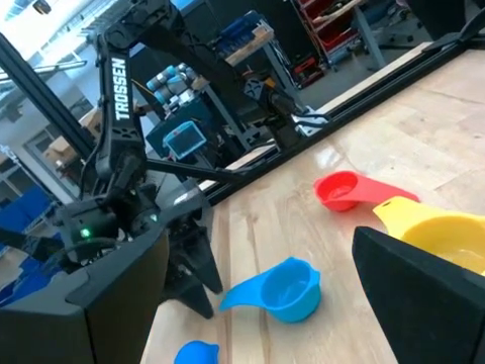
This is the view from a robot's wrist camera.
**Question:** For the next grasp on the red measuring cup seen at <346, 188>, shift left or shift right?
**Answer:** right

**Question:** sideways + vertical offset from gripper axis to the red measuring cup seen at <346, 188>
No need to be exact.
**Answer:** right: 150mm; down: 107mm

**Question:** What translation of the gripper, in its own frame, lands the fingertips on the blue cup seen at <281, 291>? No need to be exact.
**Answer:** right: 49mm; down: 186mm; forward: 204mm

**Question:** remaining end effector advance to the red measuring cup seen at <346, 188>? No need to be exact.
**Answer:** 319mm

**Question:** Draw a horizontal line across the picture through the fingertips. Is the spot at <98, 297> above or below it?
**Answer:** below

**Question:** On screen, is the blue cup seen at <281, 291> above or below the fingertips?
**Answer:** below

